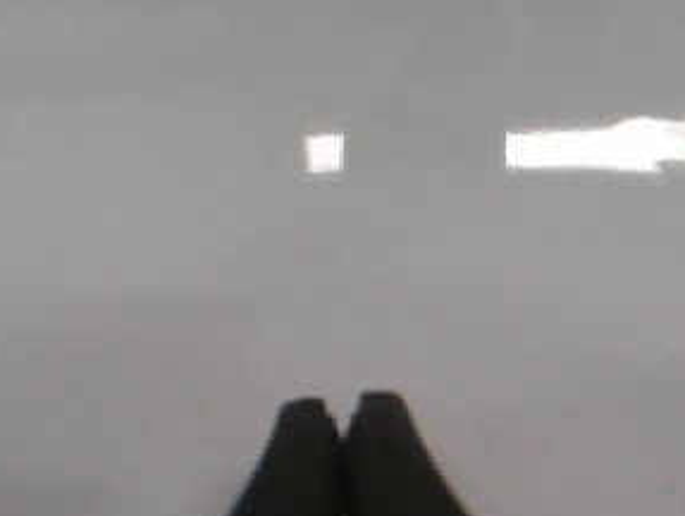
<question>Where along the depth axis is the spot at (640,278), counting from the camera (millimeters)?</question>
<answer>158mm</answer>
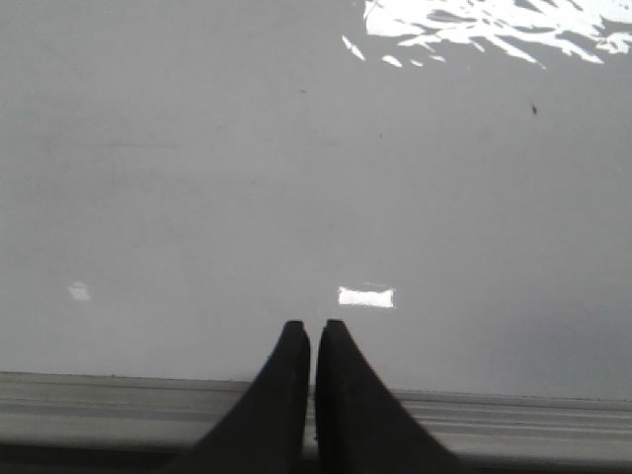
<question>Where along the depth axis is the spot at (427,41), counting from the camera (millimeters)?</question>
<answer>168mm</answer>
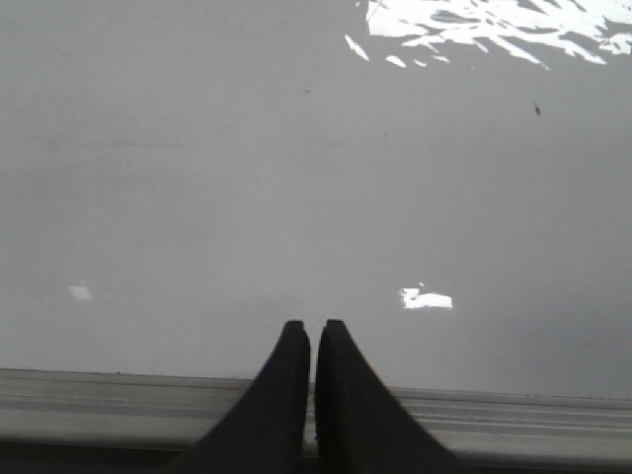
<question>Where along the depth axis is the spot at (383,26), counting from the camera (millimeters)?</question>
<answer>170mm</answer>
